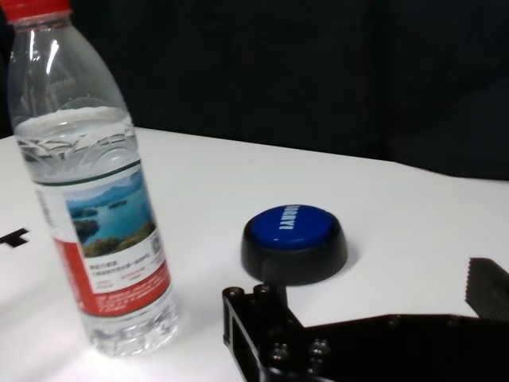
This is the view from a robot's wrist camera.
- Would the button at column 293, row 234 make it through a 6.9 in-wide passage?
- yes
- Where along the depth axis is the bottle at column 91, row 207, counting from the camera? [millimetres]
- 264 mm
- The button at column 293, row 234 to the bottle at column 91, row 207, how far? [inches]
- 6.1 in
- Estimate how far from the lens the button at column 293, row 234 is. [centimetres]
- 36.3 cm
